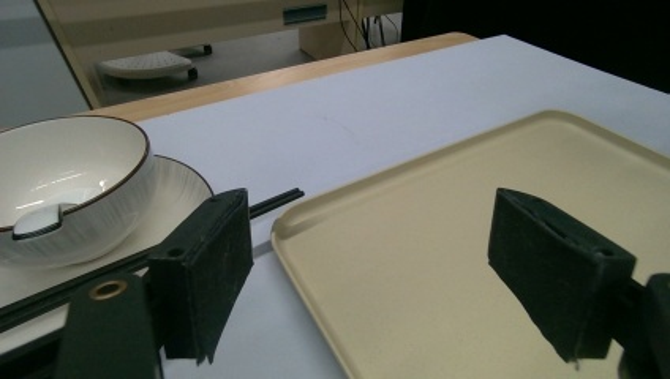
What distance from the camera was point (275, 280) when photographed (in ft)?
0.768

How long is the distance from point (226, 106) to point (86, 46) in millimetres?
1033

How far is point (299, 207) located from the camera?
0.270 meters

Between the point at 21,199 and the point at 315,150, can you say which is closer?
the point at 21,199

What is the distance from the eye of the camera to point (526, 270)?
81 millimetres

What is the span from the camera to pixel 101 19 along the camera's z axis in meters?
1.079

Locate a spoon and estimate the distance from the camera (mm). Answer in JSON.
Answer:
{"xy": [38, 218], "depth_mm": 152}

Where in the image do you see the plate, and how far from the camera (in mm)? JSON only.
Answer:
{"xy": [180, 185], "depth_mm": 268}

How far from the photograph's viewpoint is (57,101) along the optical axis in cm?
111.0

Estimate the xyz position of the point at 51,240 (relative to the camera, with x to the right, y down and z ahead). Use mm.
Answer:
(-150, 27, 179)

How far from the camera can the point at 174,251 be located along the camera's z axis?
6.7 centimetres

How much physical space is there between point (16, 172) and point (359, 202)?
24.2cm

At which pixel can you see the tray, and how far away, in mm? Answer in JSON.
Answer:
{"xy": [443, 207], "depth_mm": 289}

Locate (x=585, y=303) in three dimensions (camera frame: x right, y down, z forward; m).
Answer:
(0.049, 0.022, 0.067)

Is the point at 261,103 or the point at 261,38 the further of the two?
the point at 261,38

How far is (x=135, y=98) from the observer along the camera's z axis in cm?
155.2

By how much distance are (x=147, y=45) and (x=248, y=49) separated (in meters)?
0.848

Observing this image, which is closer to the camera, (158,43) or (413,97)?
(413,97)

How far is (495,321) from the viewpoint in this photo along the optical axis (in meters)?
0.215

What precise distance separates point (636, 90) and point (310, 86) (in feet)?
1.477
